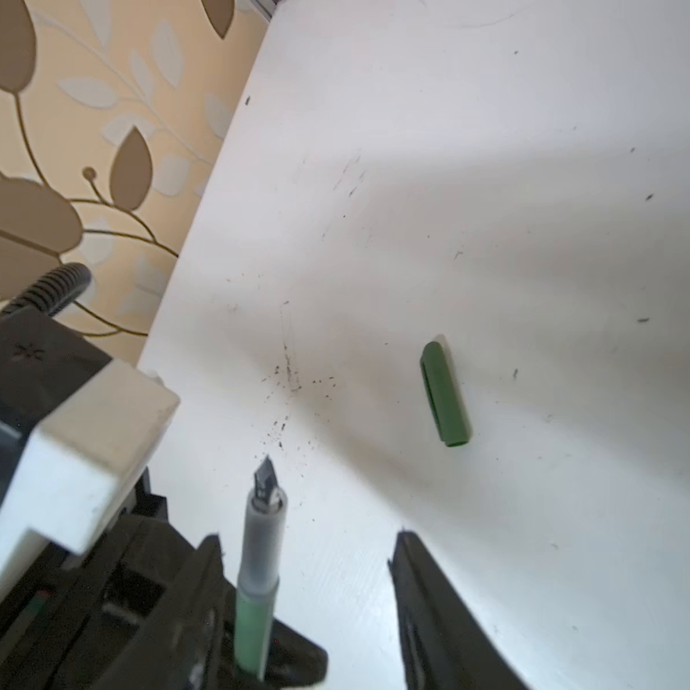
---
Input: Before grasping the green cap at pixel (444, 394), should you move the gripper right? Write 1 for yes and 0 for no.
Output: 1
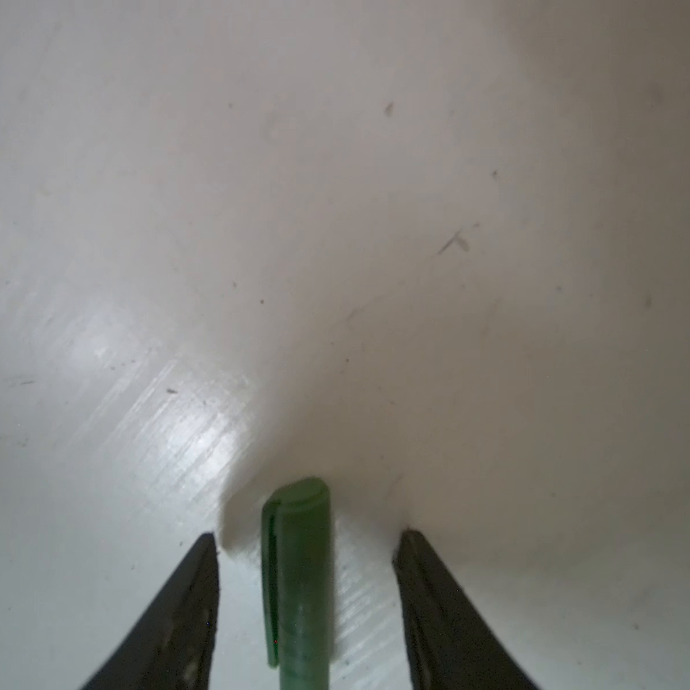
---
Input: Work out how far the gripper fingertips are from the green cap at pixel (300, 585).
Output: 0.006 m
